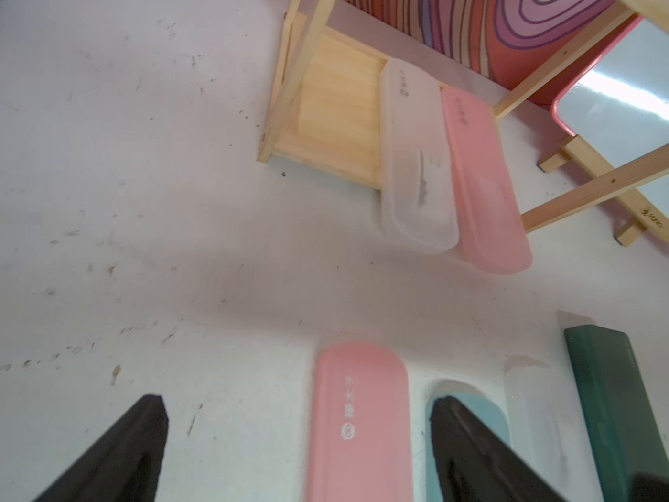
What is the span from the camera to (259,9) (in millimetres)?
352

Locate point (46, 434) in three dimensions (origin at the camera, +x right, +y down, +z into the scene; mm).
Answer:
(-162, 96, 168)

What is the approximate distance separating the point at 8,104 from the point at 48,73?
0.038 meters

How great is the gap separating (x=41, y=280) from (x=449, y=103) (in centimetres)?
41.4

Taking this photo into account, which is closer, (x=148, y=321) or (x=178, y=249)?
(x=148, y=321)

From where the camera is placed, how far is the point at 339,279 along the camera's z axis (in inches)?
11.28

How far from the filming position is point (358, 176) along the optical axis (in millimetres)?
304

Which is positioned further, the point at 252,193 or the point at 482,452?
the point at 252,193

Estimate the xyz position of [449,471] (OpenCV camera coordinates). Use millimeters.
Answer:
(29, 54, 90)

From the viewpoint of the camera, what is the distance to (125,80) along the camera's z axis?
0.252 m

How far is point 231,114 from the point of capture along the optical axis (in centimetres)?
28.9

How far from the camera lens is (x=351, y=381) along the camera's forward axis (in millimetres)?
242

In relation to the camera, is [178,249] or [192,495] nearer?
[192,495]

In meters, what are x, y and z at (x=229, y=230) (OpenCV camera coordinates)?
(-0.087, -0.016, 0.254)

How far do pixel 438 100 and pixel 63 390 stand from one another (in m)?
0.416

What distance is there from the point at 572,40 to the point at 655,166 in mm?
174

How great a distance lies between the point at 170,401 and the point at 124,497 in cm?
14.0

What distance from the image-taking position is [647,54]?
0.415 meters

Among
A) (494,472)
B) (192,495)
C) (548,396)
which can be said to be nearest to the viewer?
(494,472)

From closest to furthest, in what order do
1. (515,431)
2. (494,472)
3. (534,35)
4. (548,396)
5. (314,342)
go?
1. (494,472)
2. (314,342)
3. (515,431)
4. (548,396)
5. (534,35)

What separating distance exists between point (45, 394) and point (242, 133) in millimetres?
230

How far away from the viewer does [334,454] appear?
0.235m

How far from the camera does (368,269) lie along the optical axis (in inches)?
11.98
